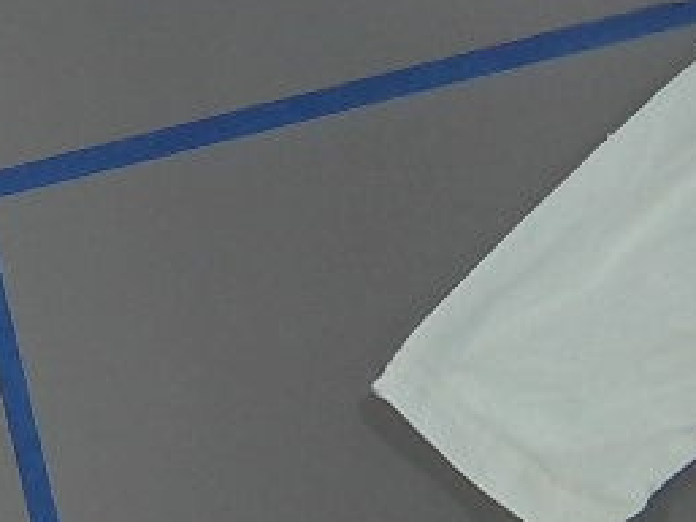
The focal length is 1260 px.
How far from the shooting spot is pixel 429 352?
0.45m

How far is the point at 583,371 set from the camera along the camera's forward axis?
45.7 centimetres

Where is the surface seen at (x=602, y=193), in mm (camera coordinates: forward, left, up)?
(469, -90, 23)

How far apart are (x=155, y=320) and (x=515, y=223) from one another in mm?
134

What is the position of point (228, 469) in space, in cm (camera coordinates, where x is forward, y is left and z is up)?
(44.6, 4.2, -7.5)

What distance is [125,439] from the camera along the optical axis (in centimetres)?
44.4

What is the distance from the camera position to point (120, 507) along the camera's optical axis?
0.44 meters

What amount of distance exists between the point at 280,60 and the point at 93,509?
176mm

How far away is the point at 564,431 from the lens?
45.3cm

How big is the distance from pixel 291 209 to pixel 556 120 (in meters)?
0.10

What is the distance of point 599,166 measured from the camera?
47.0 centimetres

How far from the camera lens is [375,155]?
1.529 ft

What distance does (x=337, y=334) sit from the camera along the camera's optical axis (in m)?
0.46

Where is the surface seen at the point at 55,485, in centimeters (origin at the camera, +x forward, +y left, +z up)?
(43.9, 10.4, -8.0)

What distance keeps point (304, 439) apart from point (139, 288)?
0.08m

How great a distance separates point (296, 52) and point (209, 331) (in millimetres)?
106

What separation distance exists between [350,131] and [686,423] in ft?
0.52

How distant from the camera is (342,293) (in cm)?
45.8
